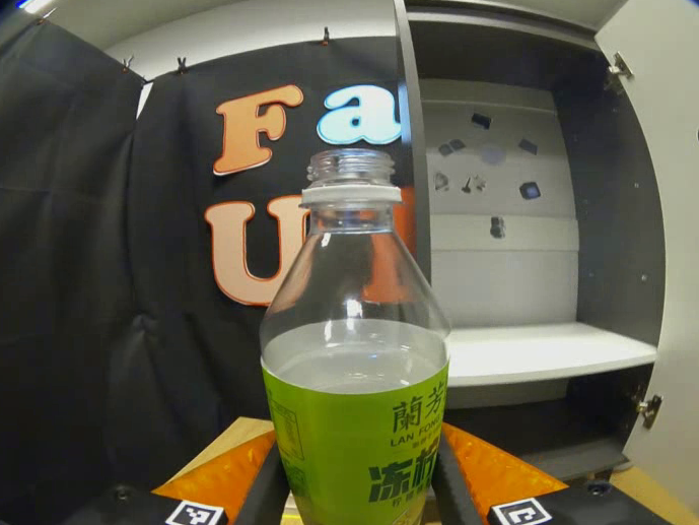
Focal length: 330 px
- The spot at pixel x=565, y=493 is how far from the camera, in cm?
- 5.4 cm.
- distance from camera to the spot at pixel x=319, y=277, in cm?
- 9.6 cm.
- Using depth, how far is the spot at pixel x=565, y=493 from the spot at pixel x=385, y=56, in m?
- 1.081 m.
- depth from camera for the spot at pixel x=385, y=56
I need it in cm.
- 79.4 cm.
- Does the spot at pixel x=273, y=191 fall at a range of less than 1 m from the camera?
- Yes.
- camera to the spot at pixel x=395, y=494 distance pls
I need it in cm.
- 8.4 cm.
